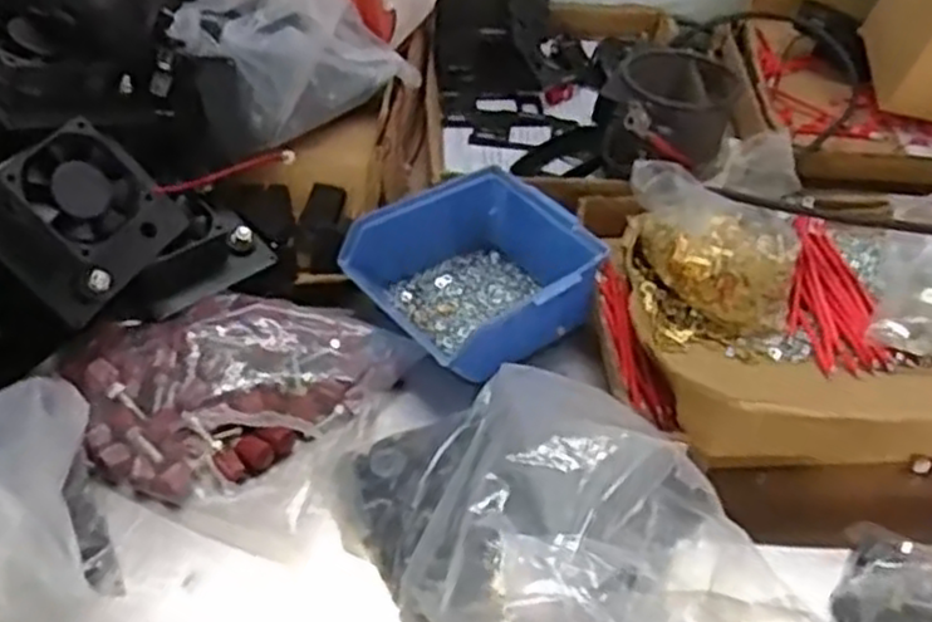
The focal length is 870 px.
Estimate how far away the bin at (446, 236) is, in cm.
57.2
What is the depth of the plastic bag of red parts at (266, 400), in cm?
50.8
